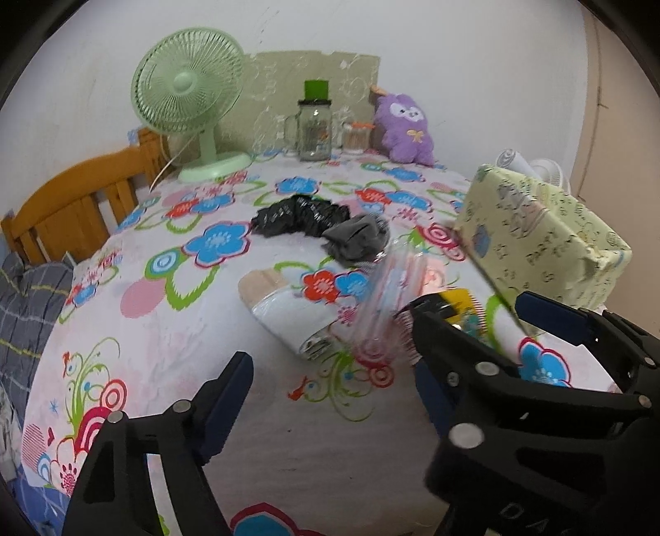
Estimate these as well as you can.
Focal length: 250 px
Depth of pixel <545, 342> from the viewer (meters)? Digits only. 0.167
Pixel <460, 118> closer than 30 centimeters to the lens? no
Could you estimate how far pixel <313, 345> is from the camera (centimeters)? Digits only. 15.0
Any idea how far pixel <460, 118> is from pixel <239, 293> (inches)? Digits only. 32.1
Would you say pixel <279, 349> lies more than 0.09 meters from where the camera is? yes
